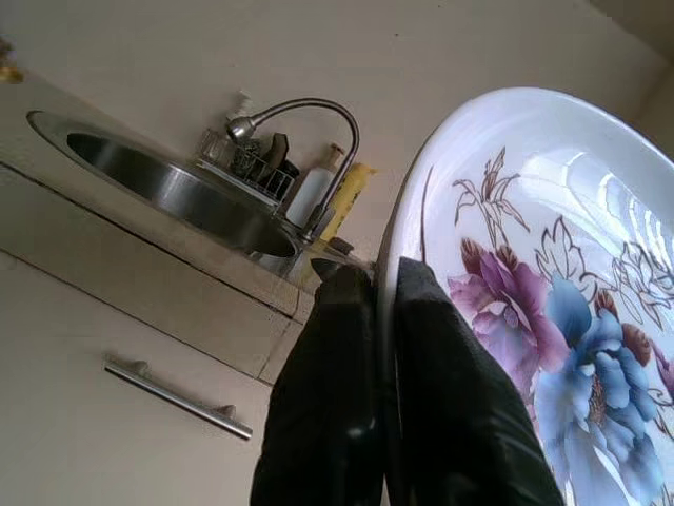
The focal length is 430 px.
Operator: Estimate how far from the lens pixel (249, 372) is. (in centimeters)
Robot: I'd say 40.7 cm.
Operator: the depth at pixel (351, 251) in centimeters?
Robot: 95.3 cm, roughly.
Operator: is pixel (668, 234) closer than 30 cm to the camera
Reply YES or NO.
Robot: YES
